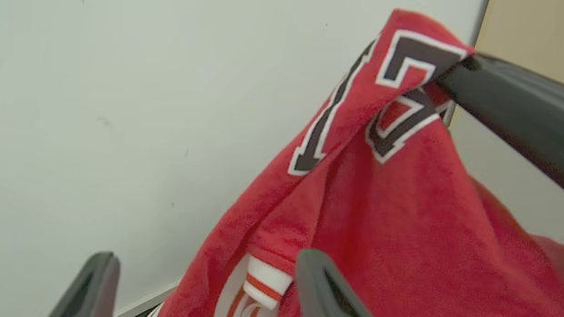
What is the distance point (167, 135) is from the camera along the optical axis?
757mm

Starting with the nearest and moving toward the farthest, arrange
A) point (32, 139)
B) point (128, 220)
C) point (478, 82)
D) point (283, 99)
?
point (478, 82), point (32, 139), point (128, 220), point (283, 99)

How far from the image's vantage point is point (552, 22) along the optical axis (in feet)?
4.607

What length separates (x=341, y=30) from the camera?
1.100m

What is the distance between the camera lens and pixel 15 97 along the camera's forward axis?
1.738 feet

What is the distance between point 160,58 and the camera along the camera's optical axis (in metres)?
0.703

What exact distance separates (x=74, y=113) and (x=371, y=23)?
2.686 feet

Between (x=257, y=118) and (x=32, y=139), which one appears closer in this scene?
(x=32, y=139)

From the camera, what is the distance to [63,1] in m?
0.554

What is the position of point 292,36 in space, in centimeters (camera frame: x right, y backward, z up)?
(1.6, -96.2, 24.3)

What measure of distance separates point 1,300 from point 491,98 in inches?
26.04

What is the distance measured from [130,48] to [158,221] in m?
0.313

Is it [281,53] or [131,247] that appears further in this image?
[281,53]

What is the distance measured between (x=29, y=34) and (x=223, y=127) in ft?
1.334

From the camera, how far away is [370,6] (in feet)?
3.840

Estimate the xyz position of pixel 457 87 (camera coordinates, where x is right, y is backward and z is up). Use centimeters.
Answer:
(6.6, -19.1, 2.6)

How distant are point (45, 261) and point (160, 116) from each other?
0.983 feet

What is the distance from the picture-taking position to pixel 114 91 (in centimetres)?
64.8

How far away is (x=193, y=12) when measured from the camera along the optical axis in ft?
2.400

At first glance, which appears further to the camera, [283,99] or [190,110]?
[283,99]

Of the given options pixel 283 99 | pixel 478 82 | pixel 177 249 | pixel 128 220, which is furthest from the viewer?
pixel 283 99

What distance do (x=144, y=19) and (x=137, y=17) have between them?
0.044 feet

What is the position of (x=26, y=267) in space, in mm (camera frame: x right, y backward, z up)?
(-380, -595, -159)
